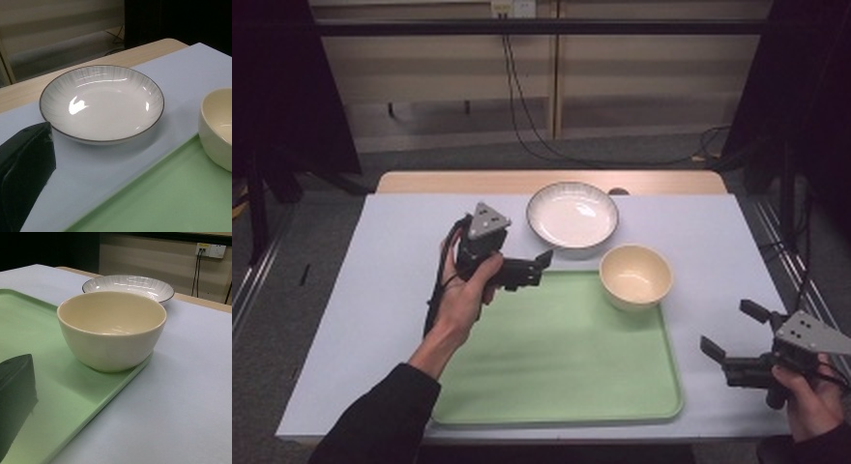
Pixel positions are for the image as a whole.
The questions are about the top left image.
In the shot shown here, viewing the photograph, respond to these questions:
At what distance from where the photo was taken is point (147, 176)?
0.789ft

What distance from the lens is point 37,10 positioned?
1282 millimetres

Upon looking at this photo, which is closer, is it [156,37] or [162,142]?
[162,142]

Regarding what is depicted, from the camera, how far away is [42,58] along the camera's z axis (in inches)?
62.98

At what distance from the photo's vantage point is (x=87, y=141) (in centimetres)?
25.1

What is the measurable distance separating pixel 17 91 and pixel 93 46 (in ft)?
4.860

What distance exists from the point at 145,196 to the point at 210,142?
0.304 ft

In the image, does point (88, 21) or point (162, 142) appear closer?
point (162, 142)

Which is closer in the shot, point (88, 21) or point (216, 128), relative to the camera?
point (216, 128)

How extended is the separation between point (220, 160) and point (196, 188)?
4.2 cm

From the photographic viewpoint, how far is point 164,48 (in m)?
0.537

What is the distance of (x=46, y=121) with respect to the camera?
273 millimetres

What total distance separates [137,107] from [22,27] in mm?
1246

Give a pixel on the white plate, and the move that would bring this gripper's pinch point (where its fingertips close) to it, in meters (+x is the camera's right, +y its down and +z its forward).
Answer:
(100, 103), offset (-0.040, -0.027, 0.226)

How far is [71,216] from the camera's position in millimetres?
217

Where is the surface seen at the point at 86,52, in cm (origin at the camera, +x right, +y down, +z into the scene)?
(-23.6, -51.3, 171.9)

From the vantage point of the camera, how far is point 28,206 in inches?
2.84

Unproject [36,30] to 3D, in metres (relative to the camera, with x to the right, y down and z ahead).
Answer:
(-0.497, -0.537, 1.346)
